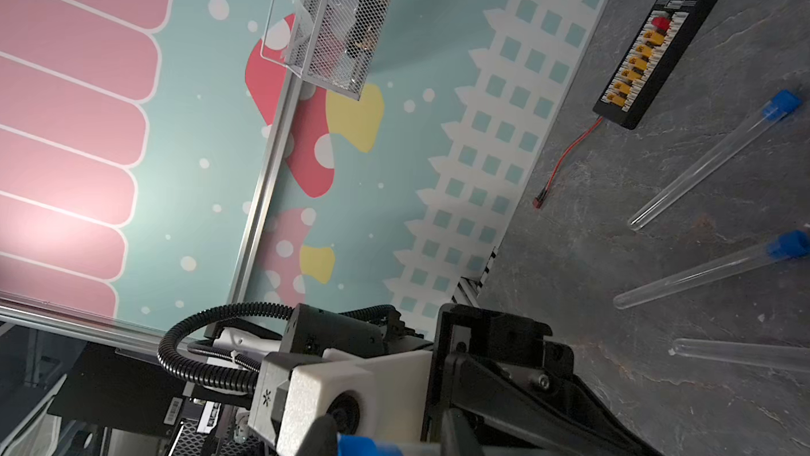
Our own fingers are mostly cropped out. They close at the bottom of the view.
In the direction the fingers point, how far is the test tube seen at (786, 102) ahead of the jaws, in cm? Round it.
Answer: 25 centimetres
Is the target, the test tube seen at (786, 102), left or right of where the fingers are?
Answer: right
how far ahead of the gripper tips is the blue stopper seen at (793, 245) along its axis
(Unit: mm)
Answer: 177 millimetres
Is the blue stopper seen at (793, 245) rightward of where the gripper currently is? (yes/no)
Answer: yes
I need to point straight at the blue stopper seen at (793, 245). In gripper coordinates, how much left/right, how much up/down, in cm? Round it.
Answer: 29 centimetres to the right; 4 centimetres down
